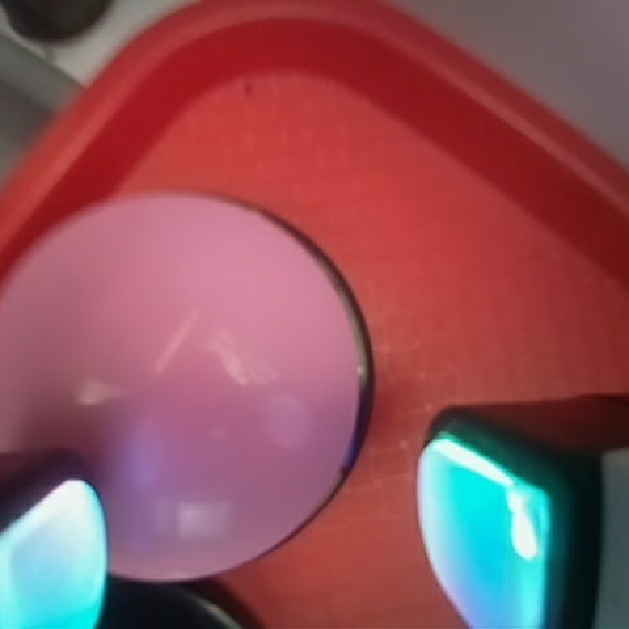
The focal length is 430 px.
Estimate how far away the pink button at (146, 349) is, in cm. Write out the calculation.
Physical span ≈ 7.3 cm
Edge pixels: (34, 244), (317, 510)
Span in the image = √((317 - 34)² + (510 - 244)²) = 388 px
Depth = focal length × physical span / span in the image = 430 × 7.3 / 388 = 8.1 cm
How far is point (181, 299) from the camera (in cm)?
8.1
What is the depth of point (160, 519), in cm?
7.7
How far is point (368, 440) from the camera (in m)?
0.110
